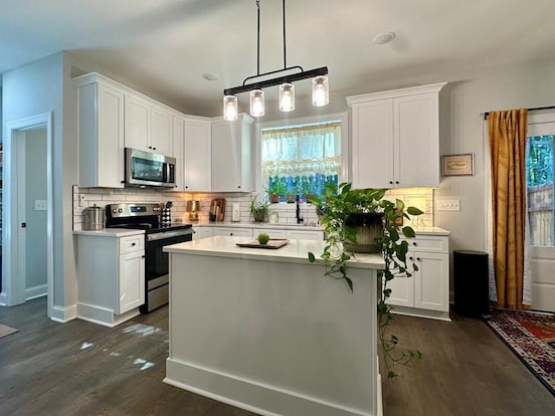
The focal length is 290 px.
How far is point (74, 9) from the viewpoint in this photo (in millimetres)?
2190

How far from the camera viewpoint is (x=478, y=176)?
3432mm

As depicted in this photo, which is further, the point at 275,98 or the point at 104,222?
the point at 275,98

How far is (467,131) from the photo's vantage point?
3461 mm

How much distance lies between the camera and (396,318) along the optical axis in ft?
10.2

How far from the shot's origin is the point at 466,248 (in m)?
3.49

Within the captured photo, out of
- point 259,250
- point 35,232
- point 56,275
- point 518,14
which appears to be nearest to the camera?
point 259,250

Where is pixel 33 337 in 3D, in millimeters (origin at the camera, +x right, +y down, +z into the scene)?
(-2154, 1136, 2487)

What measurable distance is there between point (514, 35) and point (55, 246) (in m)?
4.86

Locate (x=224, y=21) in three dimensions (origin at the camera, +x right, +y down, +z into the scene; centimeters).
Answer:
(-45, -157, 239)

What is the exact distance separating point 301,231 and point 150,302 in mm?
1872

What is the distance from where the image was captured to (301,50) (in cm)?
290

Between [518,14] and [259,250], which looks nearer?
[259,250]

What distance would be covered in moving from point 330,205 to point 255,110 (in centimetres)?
89

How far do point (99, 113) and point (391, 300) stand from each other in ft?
11.9

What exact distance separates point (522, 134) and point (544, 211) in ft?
2.87

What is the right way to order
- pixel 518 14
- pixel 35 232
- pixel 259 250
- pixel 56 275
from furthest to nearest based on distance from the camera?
1. pixel 35 232
2. pixel 56 275
3. pixel 518 14
4. pixel 259 250

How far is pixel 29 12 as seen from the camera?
2.21 meters

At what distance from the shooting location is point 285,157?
4259 mm

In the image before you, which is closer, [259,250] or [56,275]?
[259,250]

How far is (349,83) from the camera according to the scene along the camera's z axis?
374cm

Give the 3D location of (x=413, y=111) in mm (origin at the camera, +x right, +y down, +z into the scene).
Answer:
(1506, -1083, 3272)

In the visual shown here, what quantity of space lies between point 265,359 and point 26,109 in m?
3.57
